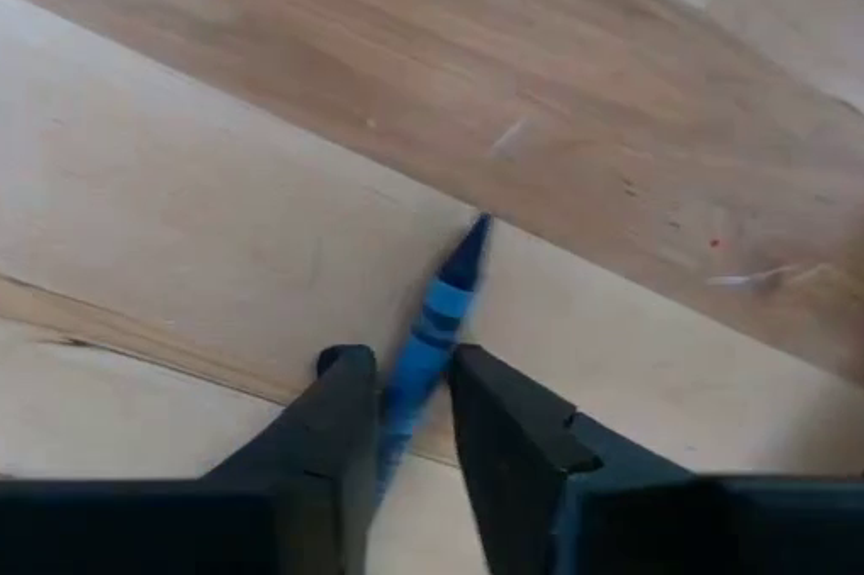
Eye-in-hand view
The lateral and vertical move bringing the gripper in line with the blue crayon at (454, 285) is 0 cm right and 2 cm up.
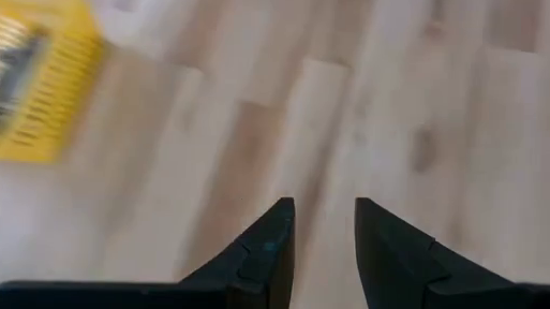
The lateral and vertical move bringing the gripper in line with the yellow bin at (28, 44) is 26 cm left and 4 cm up.
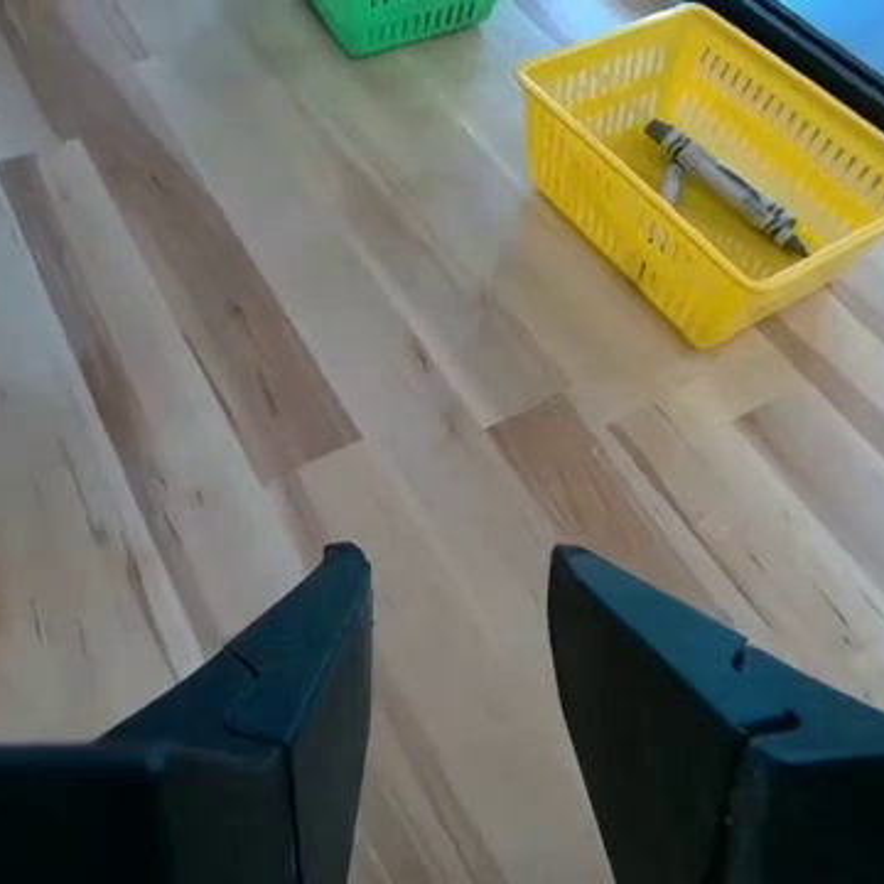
The lateral and vertical move bringing the gripper in line with the yellow bin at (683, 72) is 13 cm right and 9 cm up.
